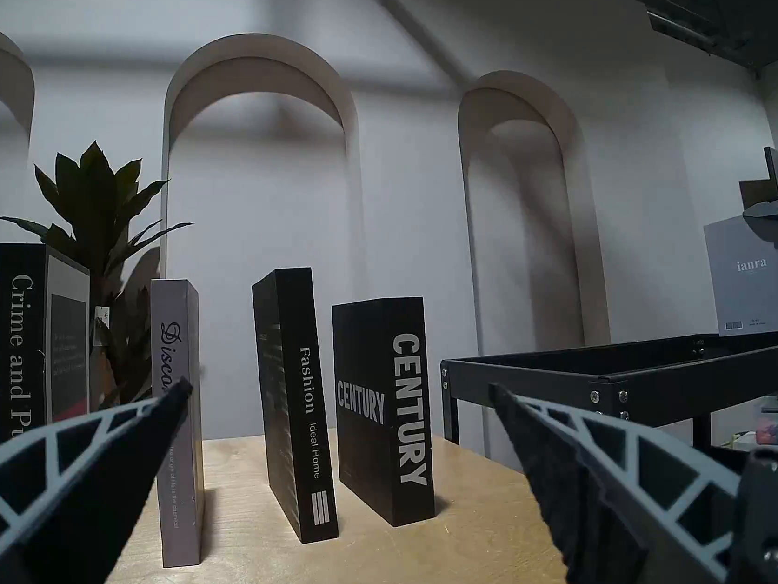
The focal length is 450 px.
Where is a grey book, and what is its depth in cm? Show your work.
Location: (170, 297)
Edges: (173, 279), (182, 565)
Size in pixels = √((182 − 173)² + (565 − 279)²) = 286 px
Real size ≈ 23.9 cm
Depth = focal length × real size ÷ size in pixels = 450 × 23.9 ÷ 286 = 37.6 cm
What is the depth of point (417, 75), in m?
2.054
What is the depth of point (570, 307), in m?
2.354
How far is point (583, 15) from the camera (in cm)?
246.9
